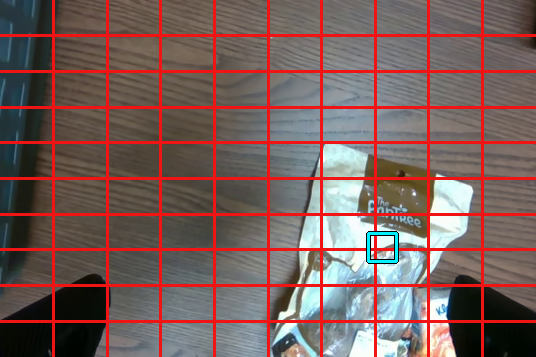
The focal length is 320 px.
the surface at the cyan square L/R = Right.
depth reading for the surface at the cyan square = 0.29 m.
